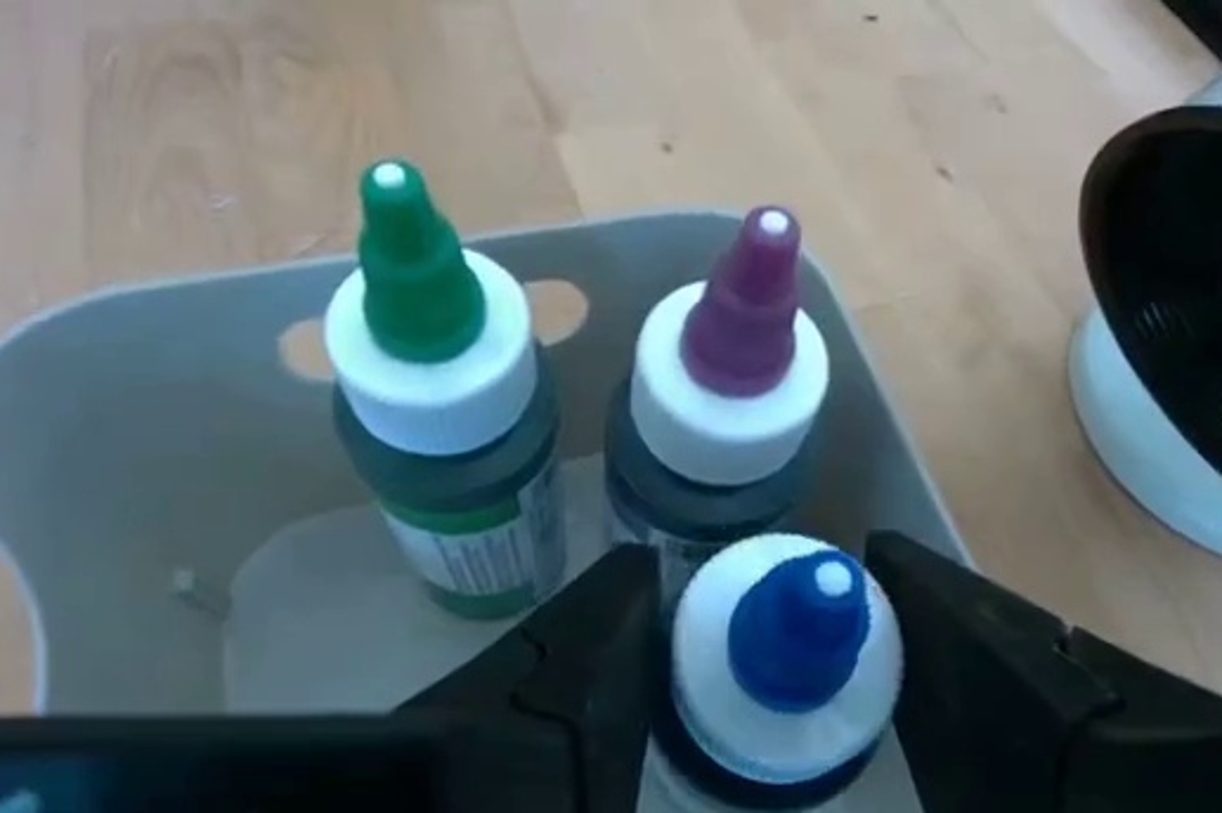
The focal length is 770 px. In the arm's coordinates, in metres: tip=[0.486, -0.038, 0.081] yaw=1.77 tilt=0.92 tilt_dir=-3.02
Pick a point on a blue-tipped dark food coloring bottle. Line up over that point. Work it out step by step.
Blue-tipped dark food coloring bottle: pixel (776, 651)
Spot straight below the gripper: (703, 695)
Error right in the image: about -0.005 m, ignoring height (the point only appears right of the landing spot because of the viewpoint)
Error up in the image: about -0.020 m, ignoring height (the point only appears above the landing spot because of the viewpoint)
Image right, in the arm's axes = (cos(yaw), sin(yaw)) = (cos(1.77), sin(1.77)) = (-0.198, 0.980)
Image up, in the arm's axes = (-sin(yaw), cos(yaw)) = (-0.980, -0.198)
Move = error right * image right + error up * image up = -0.005 * (-0.198, 0.980) + (-0.020) * (-0.980, -0.198) = (0.021, -0.001) m
New position = tip + move = (0.486, -0.038) + (0.021, -0.001) = (0.507, -0.039) m
Length of the move = sqrt(0.021^2 + (-0.001)^2) = 0.021 m
Lined up before the move (within 0.02 m)? 0.021 >= 0.02, so no
